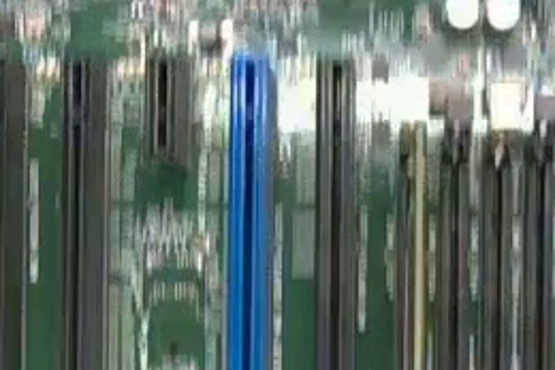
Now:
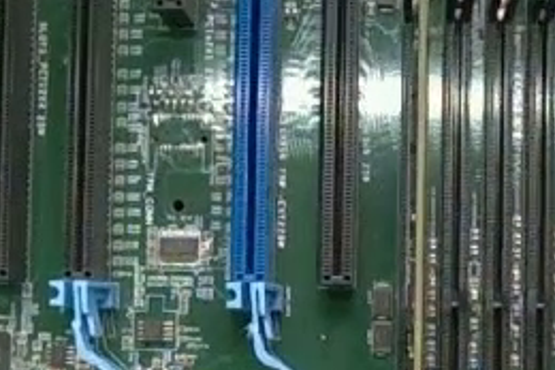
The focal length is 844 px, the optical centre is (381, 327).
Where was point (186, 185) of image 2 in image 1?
[181, 331]
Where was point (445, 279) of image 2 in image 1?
out of view
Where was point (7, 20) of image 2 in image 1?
out of view
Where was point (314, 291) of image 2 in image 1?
out of view
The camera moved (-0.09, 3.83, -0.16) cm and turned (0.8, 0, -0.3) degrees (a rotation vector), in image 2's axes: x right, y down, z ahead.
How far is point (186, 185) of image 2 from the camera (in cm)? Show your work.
Match in image 1: (181, 331)
Lens distortion: small
Without the rotation = (181, 331) rotated by (-0.8, 0, 0.3) degrees = (181, 342)
Shift in y = 342 - 185 = 157 px
Pixels from centre = 342 - 327 = 15 px
Depth = (focal length * move down - pixels from centre * move ahead) / shift = (844 * 3.83 - 15 * (-0.16)) / 157 = (3232.52 - (-2.4)) / 157 = 3234.92 / 157 = 20.6 cm
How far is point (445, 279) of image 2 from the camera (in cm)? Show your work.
Match in image 1: out of view, so can't triangulate
Estimated depth ~ 20.4 cm
